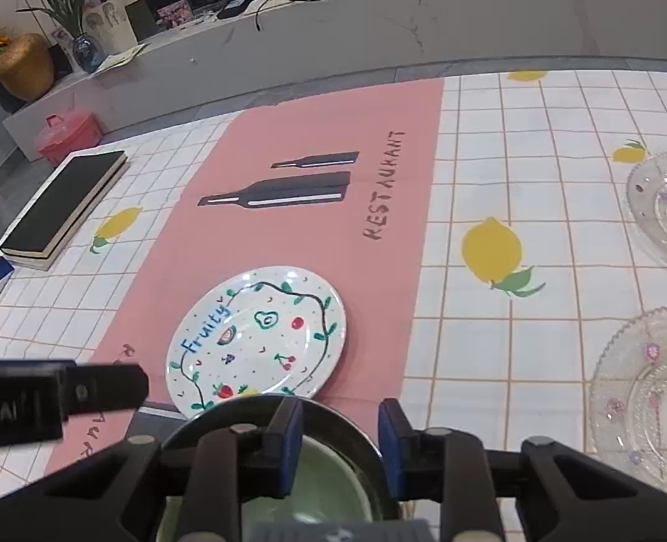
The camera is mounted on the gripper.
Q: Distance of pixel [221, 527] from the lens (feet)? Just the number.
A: 0.2
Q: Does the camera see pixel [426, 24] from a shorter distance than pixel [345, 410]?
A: No.
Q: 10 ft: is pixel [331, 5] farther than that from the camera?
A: No.
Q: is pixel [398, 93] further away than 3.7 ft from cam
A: No.
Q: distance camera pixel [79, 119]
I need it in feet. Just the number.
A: 6.1
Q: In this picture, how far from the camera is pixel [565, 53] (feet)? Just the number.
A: 4.3
